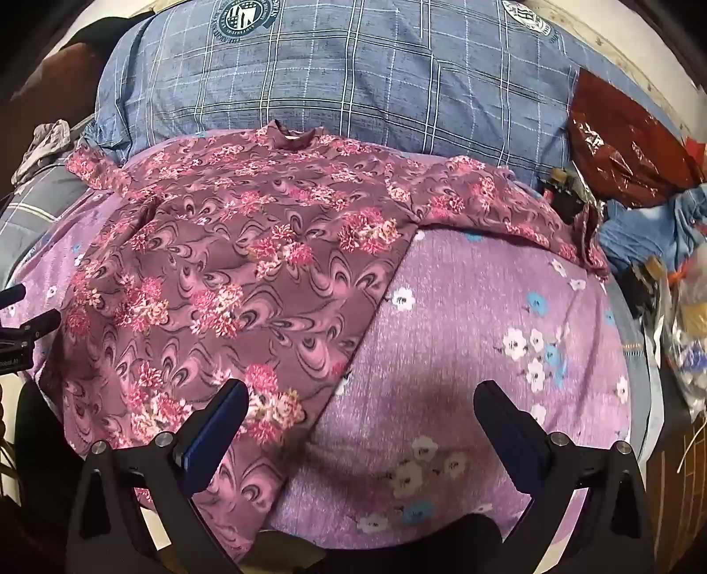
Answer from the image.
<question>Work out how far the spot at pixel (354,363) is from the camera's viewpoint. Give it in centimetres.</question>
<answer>Approx. 17.9 cm.</answer>
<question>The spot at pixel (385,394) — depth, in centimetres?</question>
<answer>Approx. 16.8 cm.</answer>
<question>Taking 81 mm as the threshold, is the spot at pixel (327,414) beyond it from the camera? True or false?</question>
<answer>True.</answer>
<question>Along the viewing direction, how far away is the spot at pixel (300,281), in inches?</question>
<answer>Approx. 8.2 in.</answer>
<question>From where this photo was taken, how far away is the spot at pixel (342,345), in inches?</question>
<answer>Approx. 7.2 in.</answer>
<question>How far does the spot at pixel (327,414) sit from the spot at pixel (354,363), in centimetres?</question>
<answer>Approx. 4.0 cm.</answer>
